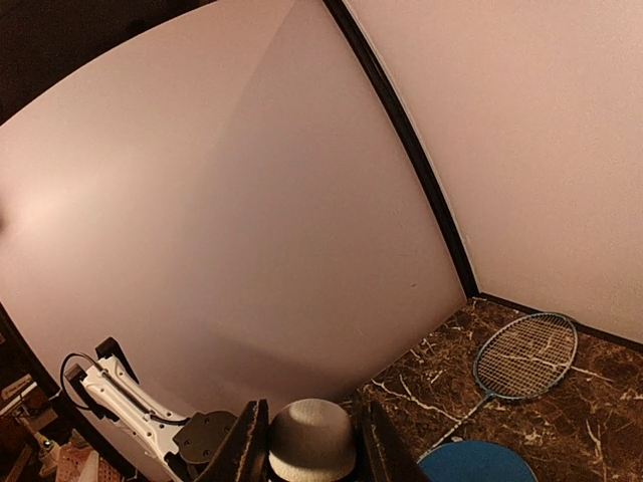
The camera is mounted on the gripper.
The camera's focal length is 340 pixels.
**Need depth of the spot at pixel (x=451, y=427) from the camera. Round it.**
The depth is 52 cm.

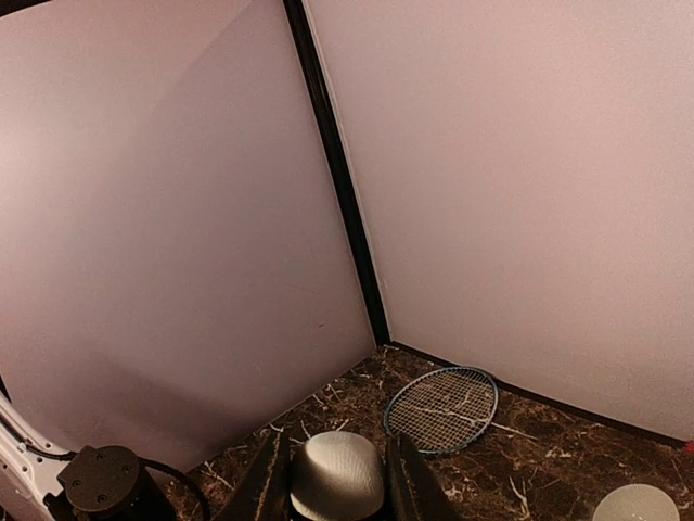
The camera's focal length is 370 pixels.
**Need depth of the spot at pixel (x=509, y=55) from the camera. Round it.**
The depth is 43 cm.

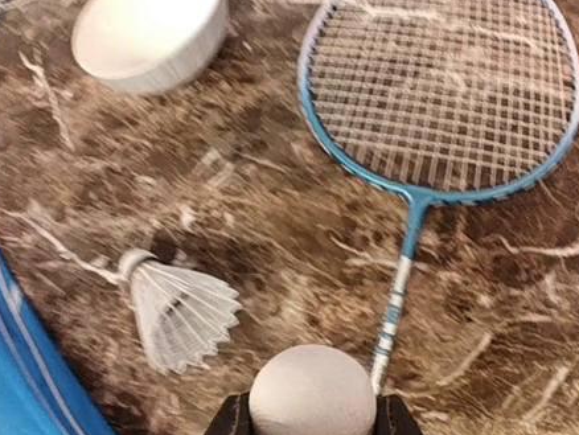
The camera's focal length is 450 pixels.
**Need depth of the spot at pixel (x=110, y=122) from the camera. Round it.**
The depth is 34 cm.

